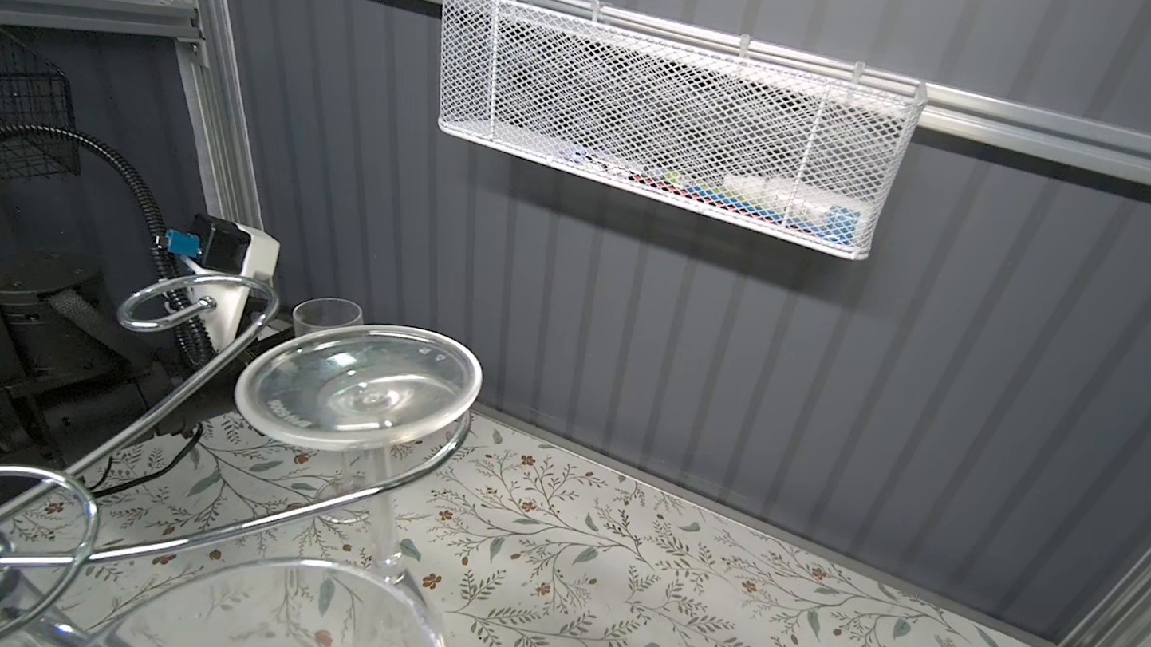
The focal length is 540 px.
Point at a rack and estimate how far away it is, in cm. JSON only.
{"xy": [766, 145], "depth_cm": 42.3}
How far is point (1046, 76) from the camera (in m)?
0.42
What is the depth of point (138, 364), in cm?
35.9
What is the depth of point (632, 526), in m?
0.62
